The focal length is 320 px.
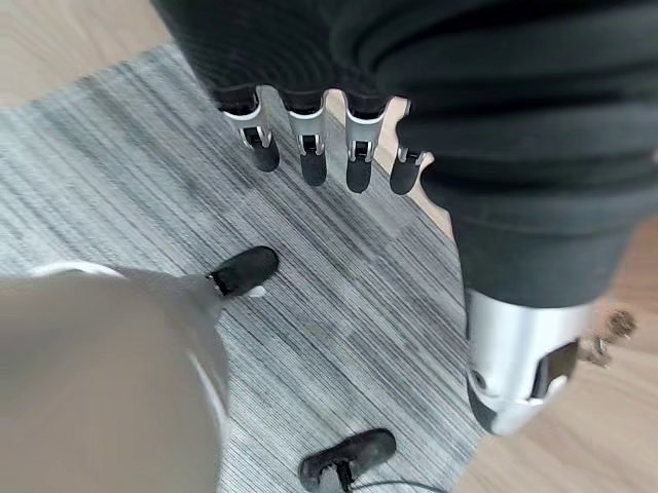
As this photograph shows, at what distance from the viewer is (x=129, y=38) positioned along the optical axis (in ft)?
1.61

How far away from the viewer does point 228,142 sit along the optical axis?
1.973 feet

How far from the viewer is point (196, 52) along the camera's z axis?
7.6cm

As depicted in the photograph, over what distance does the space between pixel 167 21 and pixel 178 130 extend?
0.61 m

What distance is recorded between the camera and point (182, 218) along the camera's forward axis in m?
0.59

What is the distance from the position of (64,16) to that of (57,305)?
495mm

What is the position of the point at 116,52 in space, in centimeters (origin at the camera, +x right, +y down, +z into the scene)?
(-33.9, -32.7, 50.1)

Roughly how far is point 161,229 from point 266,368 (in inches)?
12.36

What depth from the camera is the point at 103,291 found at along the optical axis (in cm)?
15.5

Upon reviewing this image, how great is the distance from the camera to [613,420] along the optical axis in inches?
17.01

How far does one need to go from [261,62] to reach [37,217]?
69.3cm

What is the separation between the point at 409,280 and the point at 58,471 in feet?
1.93

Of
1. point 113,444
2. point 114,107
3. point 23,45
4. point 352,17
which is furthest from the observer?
point 114,107

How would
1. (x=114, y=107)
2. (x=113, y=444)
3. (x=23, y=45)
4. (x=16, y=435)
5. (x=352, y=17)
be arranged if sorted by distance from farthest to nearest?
(x=114, y=107) > (x=23, y=45) > (x=113, y=444) > (x=16, y=435) > (x=352, y=17)

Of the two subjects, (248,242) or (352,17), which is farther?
(248,242)

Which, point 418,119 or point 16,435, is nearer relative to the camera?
point 418,119

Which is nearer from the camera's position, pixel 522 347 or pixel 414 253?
pixel 522 347

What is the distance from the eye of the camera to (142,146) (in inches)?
22.90

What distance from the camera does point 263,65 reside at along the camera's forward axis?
73 mm

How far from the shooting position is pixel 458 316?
2.121ft

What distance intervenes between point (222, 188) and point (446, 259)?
0.45 metres

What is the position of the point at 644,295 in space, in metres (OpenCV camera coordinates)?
(0.477, 0.049, 0.500)

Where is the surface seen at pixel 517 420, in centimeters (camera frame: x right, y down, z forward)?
(4.3, 3.8, 7.8)
